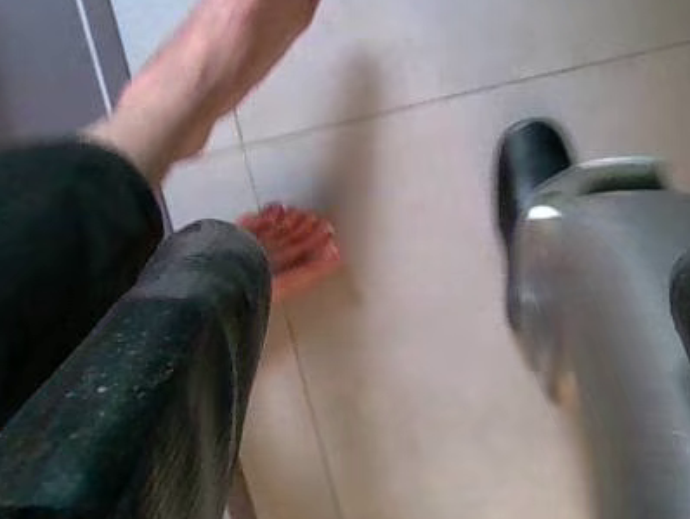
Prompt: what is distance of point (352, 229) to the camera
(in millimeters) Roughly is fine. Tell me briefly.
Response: About 649 mm from the camera.

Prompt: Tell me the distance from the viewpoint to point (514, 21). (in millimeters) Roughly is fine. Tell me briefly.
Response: Somewhere near 589 mm.

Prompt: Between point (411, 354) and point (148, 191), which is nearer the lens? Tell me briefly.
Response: Point (148, 191).

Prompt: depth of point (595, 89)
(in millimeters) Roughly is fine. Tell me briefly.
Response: Close to 586 mm.

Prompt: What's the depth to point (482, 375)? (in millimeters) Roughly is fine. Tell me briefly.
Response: 653 mm.

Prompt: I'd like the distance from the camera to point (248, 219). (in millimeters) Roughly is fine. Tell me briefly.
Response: I'd say 620 mm.

